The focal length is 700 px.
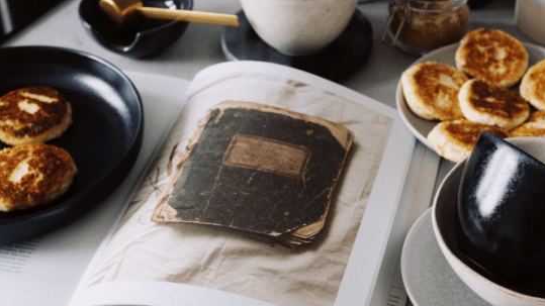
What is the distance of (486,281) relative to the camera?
1.68 ft

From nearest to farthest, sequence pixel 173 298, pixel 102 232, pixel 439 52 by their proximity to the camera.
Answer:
pixel 173 298 < pixel 102 232 < pixel 439 52

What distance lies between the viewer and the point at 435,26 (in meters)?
0.85

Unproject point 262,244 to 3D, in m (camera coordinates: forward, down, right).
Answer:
(0.62, 0.08, -0.01)

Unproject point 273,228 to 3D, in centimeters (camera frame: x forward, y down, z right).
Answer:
(63, 7, 0)

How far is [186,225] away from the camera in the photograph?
64 centimetres

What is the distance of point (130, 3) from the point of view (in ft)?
3.04

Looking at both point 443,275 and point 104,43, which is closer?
point 443,275

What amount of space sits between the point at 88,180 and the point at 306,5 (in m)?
0.30

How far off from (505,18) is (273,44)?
1.07 feet

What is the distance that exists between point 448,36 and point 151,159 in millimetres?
398

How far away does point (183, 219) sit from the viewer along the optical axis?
0.64 metres

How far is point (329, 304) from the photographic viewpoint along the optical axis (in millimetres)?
578

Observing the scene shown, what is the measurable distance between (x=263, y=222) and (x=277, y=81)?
0.21 meters

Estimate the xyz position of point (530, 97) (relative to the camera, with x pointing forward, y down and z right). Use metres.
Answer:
(0.75, -0.06, 0.28)

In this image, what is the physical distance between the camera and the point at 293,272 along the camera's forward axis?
601mm

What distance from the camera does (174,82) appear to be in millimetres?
863

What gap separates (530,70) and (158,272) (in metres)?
0.46

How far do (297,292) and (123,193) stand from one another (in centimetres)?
24

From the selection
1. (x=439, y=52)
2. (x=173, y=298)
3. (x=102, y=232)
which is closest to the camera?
(x=173, y=298)

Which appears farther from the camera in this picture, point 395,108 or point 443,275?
point 395,108

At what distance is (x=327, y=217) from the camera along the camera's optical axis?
2.13 feet

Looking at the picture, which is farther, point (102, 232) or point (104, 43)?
point (104, 43)
